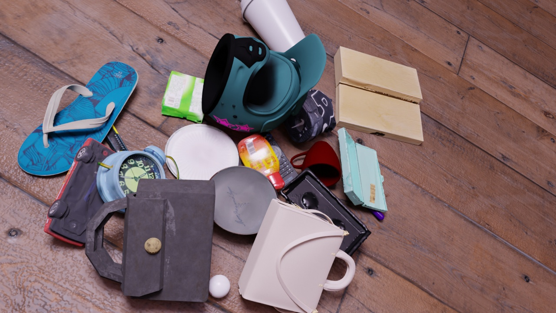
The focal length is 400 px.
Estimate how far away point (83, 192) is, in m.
0.685
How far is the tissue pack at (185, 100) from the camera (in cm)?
90.3
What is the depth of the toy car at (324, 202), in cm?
83.7
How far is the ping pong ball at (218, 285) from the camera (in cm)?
72.0
